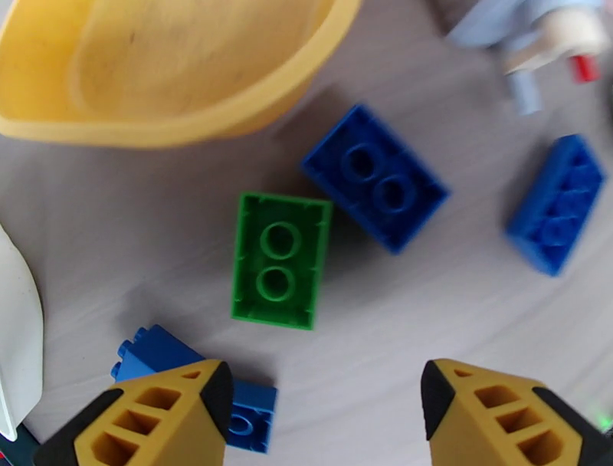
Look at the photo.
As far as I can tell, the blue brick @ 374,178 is 0.11 m from the camera.
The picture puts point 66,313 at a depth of 0.13 m.
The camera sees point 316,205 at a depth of 0.11 m.
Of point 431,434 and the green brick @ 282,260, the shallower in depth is point 431,434.
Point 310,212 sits 0.11 m from the camera.
